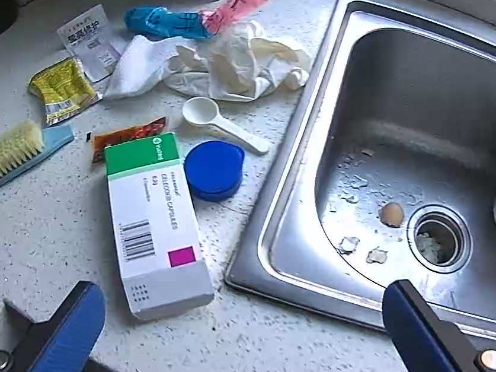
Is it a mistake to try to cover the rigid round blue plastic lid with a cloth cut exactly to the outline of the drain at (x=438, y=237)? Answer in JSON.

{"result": "no"}

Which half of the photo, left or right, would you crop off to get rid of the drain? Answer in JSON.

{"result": "right"}

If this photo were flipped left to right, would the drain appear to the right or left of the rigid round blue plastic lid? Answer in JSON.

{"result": "left"}

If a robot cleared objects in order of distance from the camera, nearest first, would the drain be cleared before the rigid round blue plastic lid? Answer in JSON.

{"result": "no"}

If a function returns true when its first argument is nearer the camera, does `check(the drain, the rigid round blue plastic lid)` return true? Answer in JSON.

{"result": "no"}

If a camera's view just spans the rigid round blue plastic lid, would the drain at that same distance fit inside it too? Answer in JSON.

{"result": "no"}

